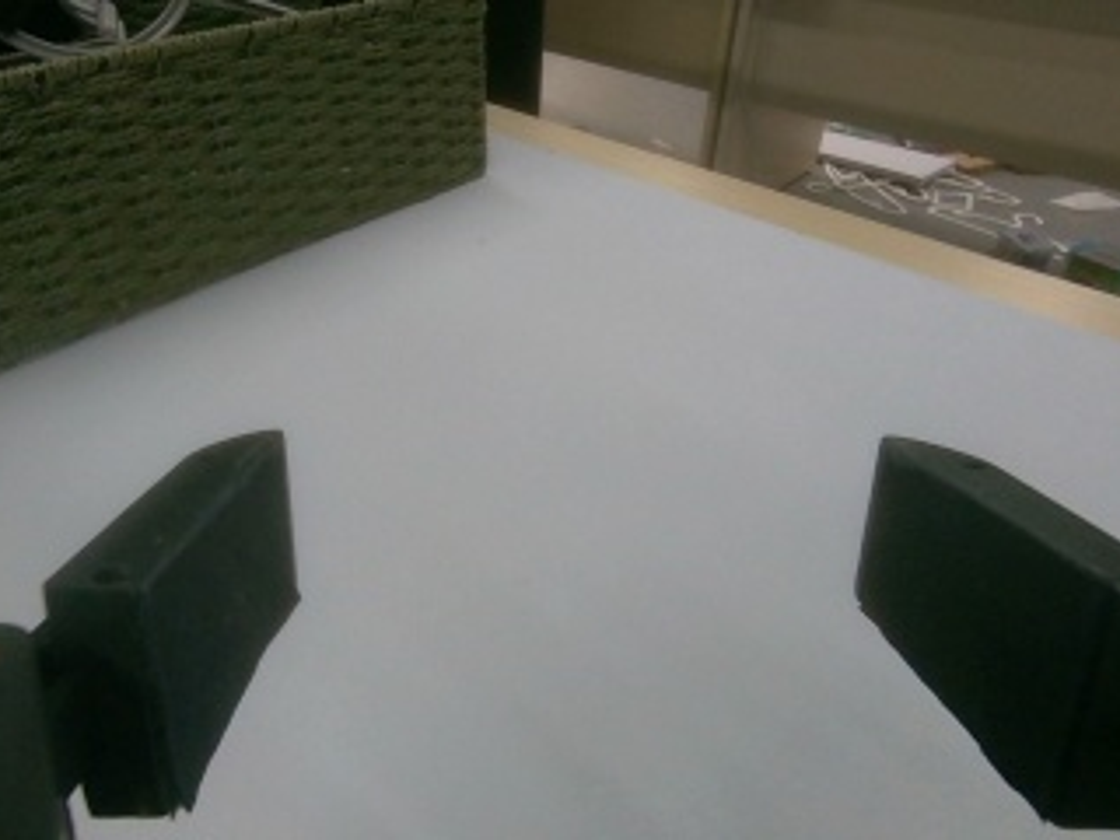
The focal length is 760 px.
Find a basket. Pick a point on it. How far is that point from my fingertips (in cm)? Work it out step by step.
Where the fingertips would meet: pixel (566, 464), depth ≈ 11.2 cm
Basket: pixel (5, 204), depth ≈ 32.0 cm
Forward = object depth - fingertip depth = 32.0 - 11.2 = 20.8 cm
Right of the fingertips ≈ -22.1 cm
Down from the fingertips ≈ -9.8 cm
Total distance = sqrt(forward^2 + right^2 + down^2) = sqrt(20.8^2 + (-22.1)^2 + (-9.8)^2) = 31.9 cm
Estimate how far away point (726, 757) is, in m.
0.208
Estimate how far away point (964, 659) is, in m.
0.084
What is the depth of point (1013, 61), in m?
1.322
